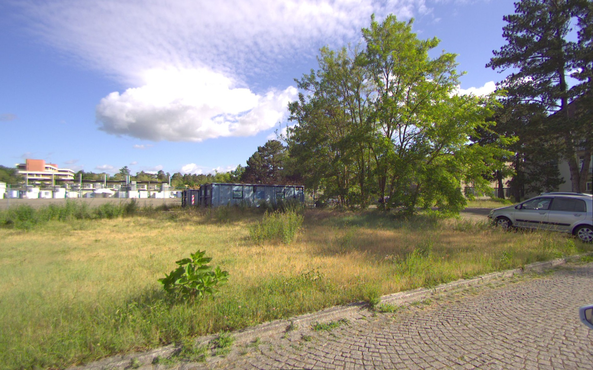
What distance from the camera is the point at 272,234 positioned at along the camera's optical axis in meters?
8.85

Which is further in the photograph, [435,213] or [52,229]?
[435,213]

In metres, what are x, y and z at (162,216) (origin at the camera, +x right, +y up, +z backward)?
(-6.40, -1.31, -14.29)

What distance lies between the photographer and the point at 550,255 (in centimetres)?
732

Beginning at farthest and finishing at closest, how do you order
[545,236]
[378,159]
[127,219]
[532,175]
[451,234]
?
[532,175], [378,159], [127,219], [451,234], [545,236]

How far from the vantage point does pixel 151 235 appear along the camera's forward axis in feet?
31.9

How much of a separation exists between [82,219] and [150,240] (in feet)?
18.4

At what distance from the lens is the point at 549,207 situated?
1076 cm

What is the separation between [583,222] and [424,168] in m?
5.19

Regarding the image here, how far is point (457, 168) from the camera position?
526 inches

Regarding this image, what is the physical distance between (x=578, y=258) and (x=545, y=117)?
24.9 meters

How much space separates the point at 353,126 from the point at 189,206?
9555 millimetres

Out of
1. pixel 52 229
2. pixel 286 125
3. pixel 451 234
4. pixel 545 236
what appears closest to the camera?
pixel 545 236

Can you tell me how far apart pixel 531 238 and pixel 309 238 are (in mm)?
6230

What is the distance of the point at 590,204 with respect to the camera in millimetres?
9939

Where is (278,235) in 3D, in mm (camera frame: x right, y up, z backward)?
(-594, -1336, -8804)

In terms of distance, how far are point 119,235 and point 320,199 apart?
1129 centimetres

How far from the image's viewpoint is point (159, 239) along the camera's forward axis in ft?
29.0

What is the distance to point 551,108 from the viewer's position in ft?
87.7

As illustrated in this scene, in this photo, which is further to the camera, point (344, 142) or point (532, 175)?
point (532, 175)

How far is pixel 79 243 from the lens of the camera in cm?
842

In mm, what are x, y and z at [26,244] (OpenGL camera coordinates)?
(-7021, -1435, -7837)

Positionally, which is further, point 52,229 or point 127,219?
point 127,219
